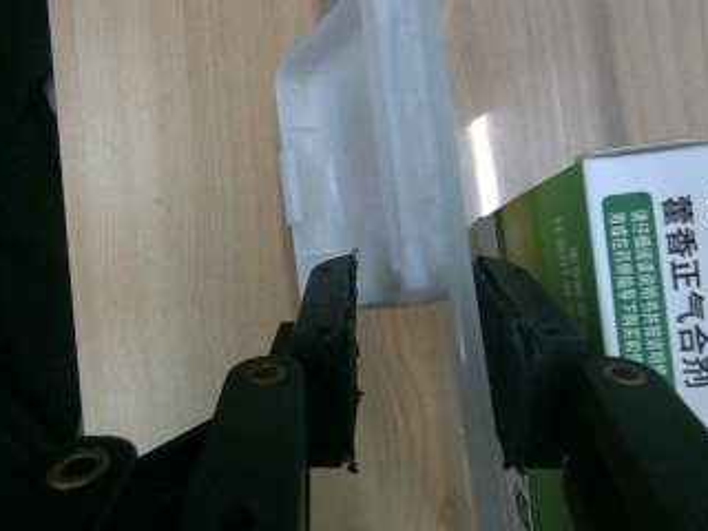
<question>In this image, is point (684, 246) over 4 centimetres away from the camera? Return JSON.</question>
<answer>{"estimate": true}</answer>
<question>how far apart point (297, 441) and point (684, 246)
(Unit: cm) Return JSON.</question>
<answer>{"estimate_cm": 7.3}</answer>
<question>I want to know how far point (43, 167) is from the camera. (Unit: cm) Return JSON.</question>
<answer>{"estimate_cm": 25.2}</answer>
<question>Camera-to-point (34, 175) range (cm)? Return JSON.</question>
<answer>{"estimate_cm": 25.1}</answer>
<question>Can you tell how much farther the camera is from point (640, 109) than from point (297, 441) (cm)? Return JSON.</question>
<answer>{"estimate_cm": 11.8}</answer>
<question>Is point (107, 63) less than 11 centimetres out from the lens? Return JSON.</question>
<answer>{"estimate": false}</answer>
